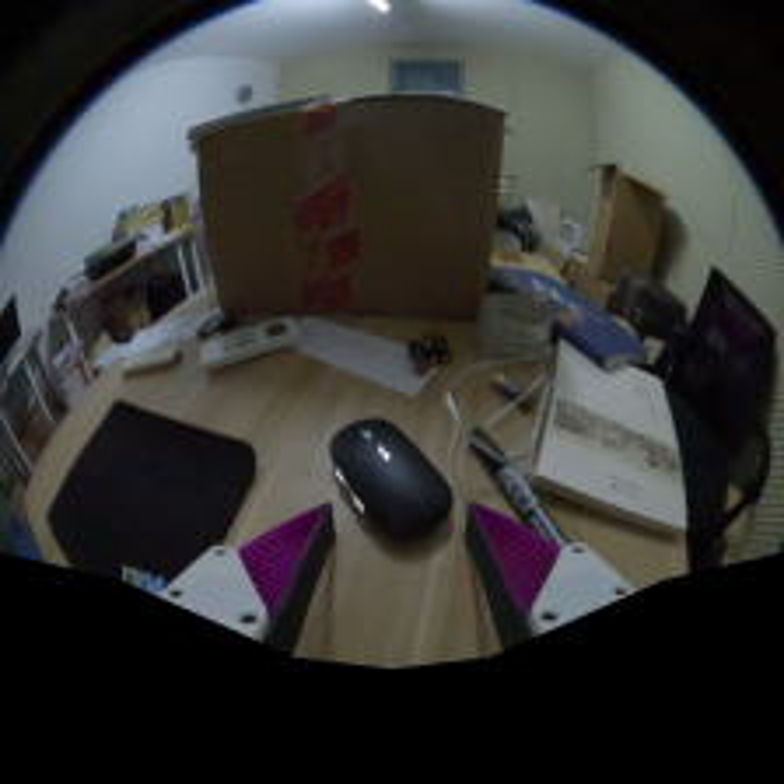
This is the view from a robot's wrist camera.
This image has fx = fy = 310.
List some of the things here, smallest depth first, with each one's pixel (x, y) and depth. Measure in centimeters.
- black computer mouse: [386, 477]; 18.6 cm
- black marker pen: [526, 505]; 18.7 cm
- white book: [610, 446]; 21.7 cm
- cardboard box: [362, 204]; 31.3 cm
- clear plastic container: [509, 323]; 31.6 cm
- white remote control: [236, 348]; 32.7 cm
- white paper sheet: [379, 362]; 33.4 cm
- blue book: [586, 327]; 36.3 cm
- white paper sheet: [187, 327]; 41.6 cm
- cardboard box: [176, 211]; 162.5 cm
- cardboard box: [579, 274]; 176.0 cm

